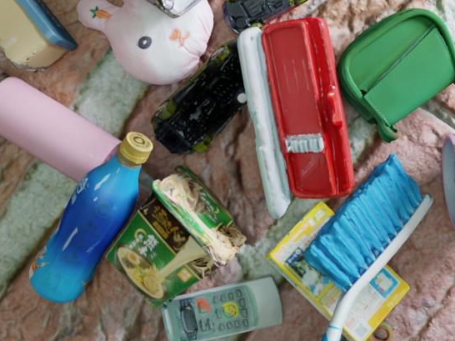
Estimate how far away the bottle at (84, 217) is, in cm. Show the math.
Edge pixels: (143, 134), (44, 299)
Real size ≈ 20.4 cm
Size in pixels = √((143 - 44)² + (299 - 134)²) = 192 px
Focal length ≈ 760 px
Distance = focal length · real size / size in pixels = 760 · 20.4 / 192 = 80.7 cm
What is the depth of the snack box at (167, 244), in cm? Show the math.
Edge pixels: (127, 280), (216, 198)
Real size ≈ 13.1 cm
Size in pixels = √((216 - 127)² + (280 - 198)²) = 121 px
Distance = focal length · real size / size in pixels = 760 · 13.1 / 121 = 82.3 cm
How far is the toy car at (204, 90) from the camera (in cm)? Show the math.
Edge pixels: (155, 139), (239, 55)
Real size ≈ 13.2 cm
Size in pixels = √((239 - 155)² + (139 - 55)²) = 119 px
Distance = focal length · real size / size in pixels = 760 · 13.2 / 119 = 84.3 cm
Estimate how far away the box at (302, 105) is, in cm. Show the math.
Edge pixels: (279, 21), (311, 199)
Real size ≈ 19.1 cm
Size in pixels = √((311 - 279)² + (199 - 21)²) = 181 px
Distance = focal length · real size / size in pixels = 760 · 19.1 / 181 = 80.2 cm
